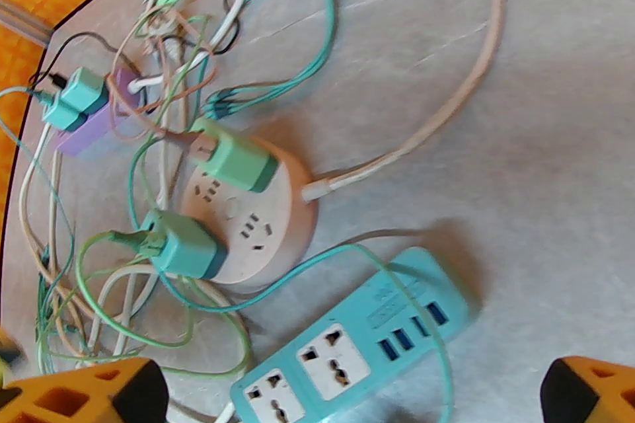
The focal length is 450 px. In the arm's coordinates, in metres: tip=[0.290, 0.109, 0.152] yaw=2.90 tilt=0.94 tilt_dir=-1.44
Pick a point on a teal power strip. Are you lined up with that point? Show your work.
Teal power strip: pixel (353, 355)
Spot straight below the gripper: (474, 339)
Gap right in the picture ~ -0.058 m
Gap up in the picture ~ -0.005 m
Picture right, in the arm's axes = (cos(yaw), sin(yaw)) = (cos(2.90), sin(2.90)) = (-0.971, 0.239)
Picture up, in the arm's axes = (-sin(yaw), cos(yaw)) = (-0.239, -0.971)
Move = gap right * picture right + gap up * picture up = -0.058 * (-0.971, 0.239) + (-0.005) * (-0.239, -0.971) = (0.058, -0.009) m
Target = tip + move = (0.290, 0.109) + (0.058, -0.009) = (0.348, 0.100) m
Length of the move = sqrt(0.058**2 + (-0.009)**2) = 0.059 m
Lined up (within 0.02 m)? 0.059 >= 0.02, so no
